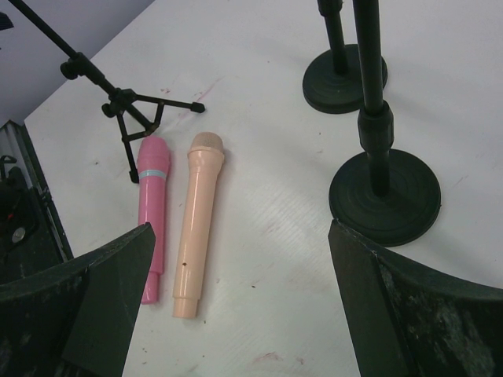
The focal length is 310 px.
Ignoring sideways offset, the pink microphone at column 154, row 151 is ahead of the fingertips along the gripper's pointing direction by 9.7in.
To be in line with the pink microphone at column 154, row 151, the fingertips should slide 5.3in to the left.
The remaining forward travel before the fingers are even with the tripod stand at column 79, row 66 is 11.1in.
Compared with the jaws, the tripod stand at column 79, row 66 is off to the left.
